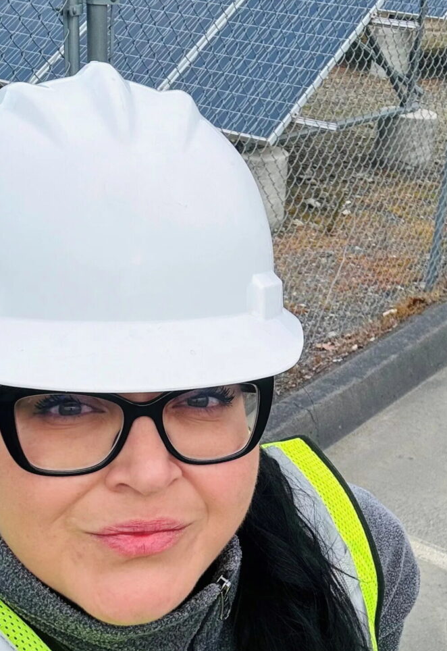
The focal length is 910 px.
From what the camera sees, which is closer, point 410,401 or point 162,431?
point 162,431

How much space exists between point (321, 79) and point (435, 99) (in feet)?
14.0

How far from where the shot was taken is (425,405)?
4717 millimetres

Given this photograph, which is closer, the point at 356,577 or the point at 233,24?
the point at 356,577

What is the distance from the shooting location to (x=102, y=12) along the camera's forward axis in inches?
114

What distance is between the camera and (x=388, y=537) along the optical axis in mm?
1724

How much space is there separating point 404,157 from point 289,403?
4.32m

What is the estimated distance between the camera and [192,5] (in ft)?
17.0

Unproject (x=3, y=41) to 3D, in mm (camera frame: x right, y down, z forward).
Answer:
(-1266, -1631, 5271)

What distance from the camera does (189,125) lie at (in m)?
1.30

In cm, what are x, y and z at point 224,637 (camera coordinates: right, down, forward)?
(0, 49, 145)

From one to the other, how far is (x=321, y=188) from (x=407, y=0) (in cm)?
183

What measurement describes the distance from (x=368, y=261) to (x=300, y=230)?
1.99 ft

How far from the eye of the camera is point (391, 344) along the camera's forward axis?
4.92 metres

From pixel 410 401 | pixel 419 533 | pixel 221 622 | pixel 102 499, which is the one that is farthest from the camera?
pixel 410 401

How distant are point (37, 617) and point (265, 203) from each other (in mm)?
4655

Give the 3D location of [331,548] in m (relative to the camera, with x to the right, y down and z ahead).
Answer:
(0.19, 0.39, 1.60)

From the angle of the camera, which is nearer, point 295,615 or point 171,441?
point 171,441

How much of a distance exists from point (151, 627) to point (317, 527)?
491 mm

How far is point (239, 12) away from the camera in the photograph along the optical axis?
5.34 m

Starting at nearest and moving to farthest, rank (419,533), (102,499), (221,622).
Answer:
(102,499), (221,622), (419,533)

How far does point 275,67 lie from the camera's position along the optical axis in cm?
533

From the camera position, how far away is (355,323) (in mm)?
5147
